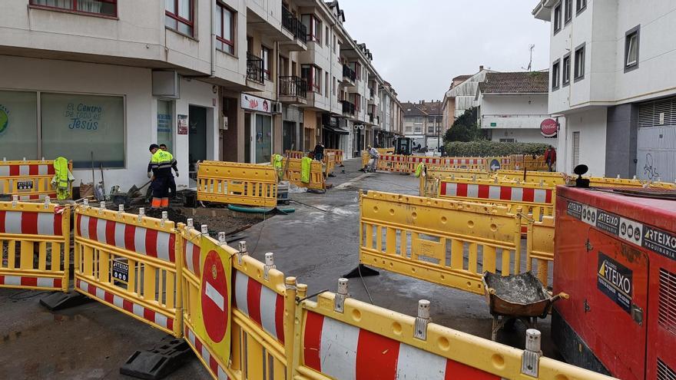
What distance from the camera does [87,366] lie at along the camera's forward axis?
4.24 m

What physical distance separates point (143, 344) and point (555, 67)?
87.9ft

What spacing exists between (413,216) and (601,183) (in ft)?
18.6

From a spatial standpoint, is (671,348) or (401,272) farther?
(401,272)

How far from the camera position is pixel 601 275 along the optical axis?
3.35 metres

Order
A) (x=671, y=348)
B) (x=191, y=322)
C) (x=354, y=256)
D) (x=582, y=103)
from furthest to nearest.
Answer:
(x=582, y=103)
(x=354, y=256)
(x=191, y=322)
(x=671, y=348)

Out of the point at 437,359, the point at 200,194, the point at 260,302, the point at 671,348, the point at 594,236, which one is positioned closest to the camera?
the point at 437,359

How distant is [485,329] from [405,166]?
2577cm

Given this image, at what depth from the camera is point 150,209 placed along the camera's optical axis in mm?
12023

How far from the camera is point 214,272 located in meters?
3.54

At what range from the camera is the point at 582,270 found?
3.75 metres

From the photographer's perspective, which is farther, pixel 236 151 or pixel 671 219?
pixel 236 151

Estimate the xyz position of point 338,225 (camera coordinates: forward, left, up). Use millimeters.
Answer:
(11227, -9, -811)

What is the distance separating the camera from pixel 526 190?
372 inches

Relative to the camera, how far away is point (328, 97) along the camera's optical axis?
3447 centimetres

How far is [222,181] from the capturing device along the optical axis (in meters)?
13.3

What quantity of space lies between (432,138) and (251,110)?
146 ft

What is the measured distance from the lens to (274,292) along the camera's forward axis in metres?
2.79

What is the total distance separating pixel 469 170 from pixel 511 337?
8456 mm

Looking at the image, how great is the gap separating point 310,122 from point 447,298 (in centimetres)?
2863

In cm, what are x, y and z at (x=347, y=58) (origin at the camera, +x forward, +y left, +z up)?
(4788, -94, 1285)

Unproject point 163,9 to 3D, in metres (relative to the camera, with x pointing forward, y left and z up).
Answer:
(13.44, 4.80, 4.96)

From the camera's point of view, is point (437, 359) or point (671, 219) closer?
point (437, 359)
